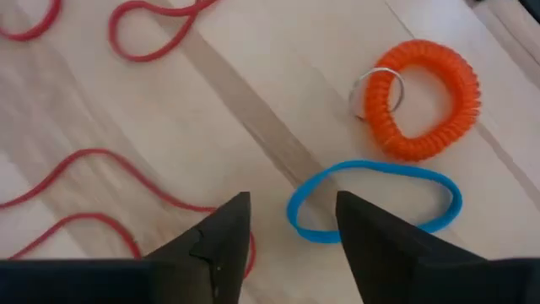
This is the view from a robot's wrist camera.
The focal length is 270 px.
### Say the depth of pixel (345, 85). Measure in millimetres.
Somewhere near 128mm.

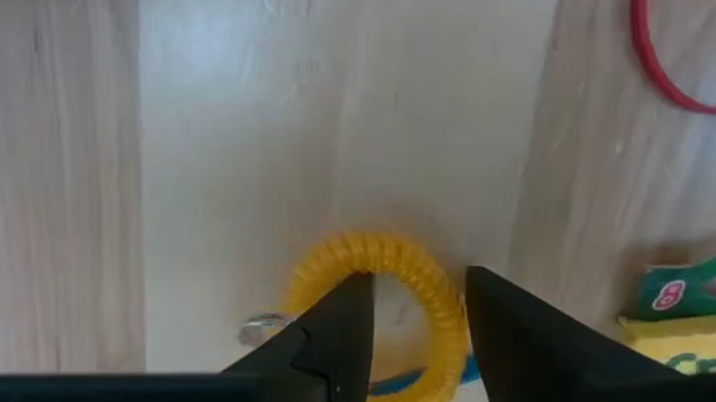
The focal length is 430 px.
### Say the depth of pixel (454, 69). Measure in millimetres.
Somewhere near 95mm.

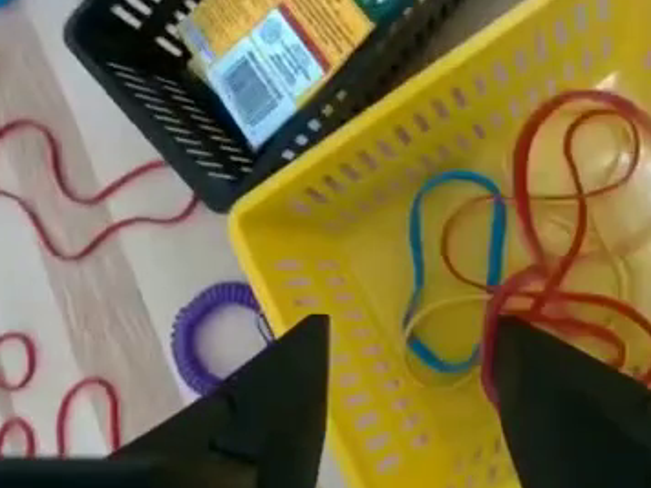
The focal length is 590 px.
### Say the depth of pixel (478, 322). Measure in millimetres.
Somewhere near 209mm.

